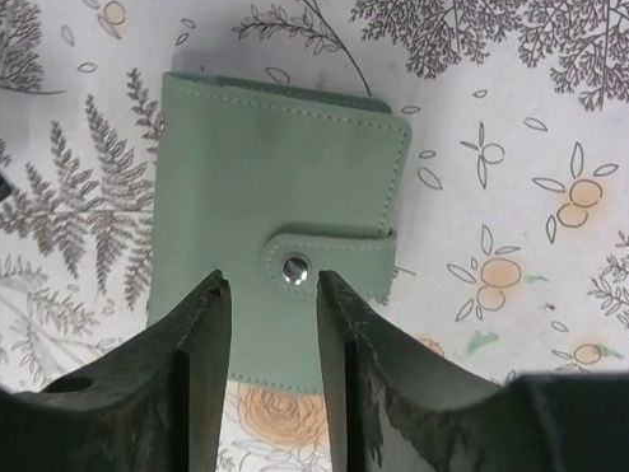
[request] If I push the floral cloth at pixel x=560, y=33 from its left side, will it move toward the centre or away from the centre of the photo?
[reply] away from the centre
[request] Poking the floral cloth at pixel x=560, y=33 so it moves toward the image's vertical centre line: left or right side?
[reply] right
